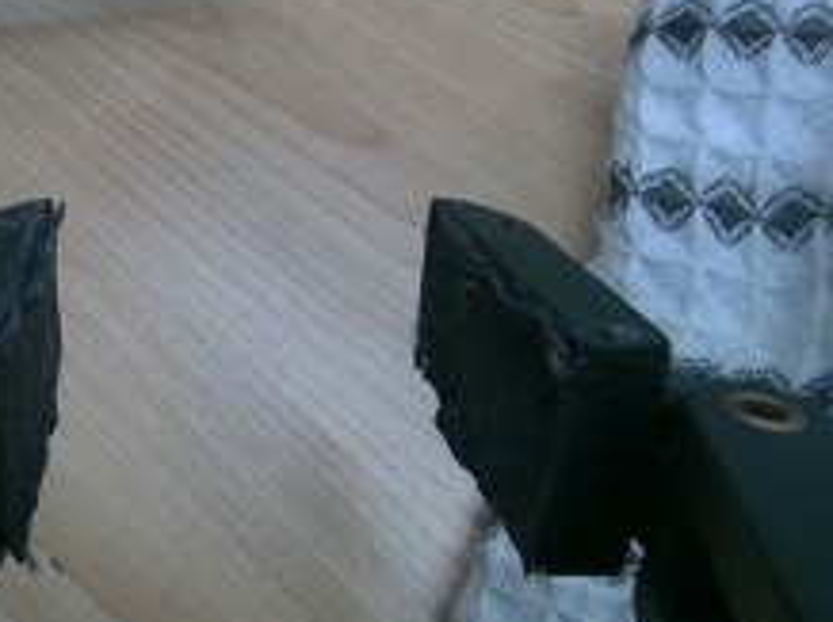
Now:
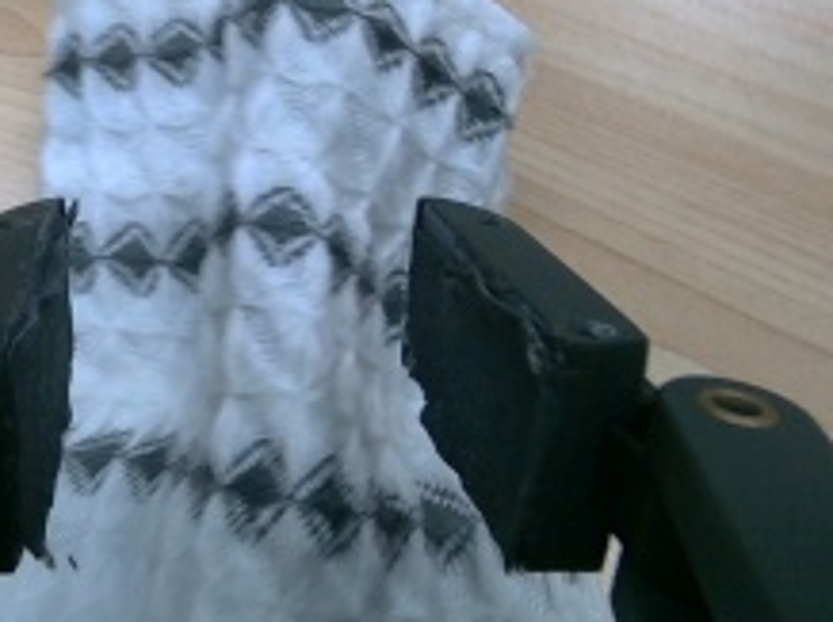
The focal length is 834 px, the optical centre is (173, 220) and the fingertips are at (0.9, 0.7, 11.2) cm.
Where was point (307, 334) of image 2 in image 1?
out of view
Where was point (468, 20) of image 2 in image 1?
out of view
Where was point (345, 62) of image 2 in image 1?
out of view
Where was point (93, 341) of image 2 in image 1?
[680, 275]
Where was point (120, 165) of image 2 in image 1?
[726, 125]
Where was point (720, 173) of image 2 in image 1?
out of view
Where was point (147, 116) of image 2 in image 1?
[770, 85]
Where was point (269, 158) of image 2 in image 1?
out of view
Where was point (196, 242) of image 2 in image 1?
[796, 207]
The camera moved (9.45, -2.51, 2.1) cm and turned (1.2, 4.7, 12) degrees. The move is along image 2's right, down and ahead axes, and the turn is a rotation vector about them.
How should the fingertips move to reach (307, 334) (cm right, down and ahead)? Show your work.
Match in image 1: out of view, so can't triangulate
Estimated depth ≈ 10.7 cm
Right of the camera = (x - centre x) × depth / focal length = (307 - 173) × 10.7 / 834 = 1.7 cm
Down from the camera = (y - centre y) × depth / focal length = (334 - 220) × 10.7 / 834 = 1.5 cm
From the fingertips = (right, down, depth) - fingertips = (1.7, 1.5, 10.7) - (0.9, 0.7, 11.2) = (0.8, 0.8, -0.5) cm
Between the fingers? yes
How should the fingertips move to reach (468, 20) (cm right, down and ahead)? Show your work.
Match in image 1: out of view, so can't triangulate
Estimated depth ≈ 12.0 cm
Right of the camera = (x - centre x) × depth / focal length = (468 - 173) × 12.0 / 834 = 4.2 cm
Down from the camera = (y - centre y) × depth / focal length = (20 - 220) × 12.0 / 834 = -2.9 cm
From the fingertips = (right, down, depth) - fingertips = (4.2, -2.9, 12.0) - (0.9, 0.7, 11.2) = (3.3, -3.6, 0.8) cm
Between the fingers? no
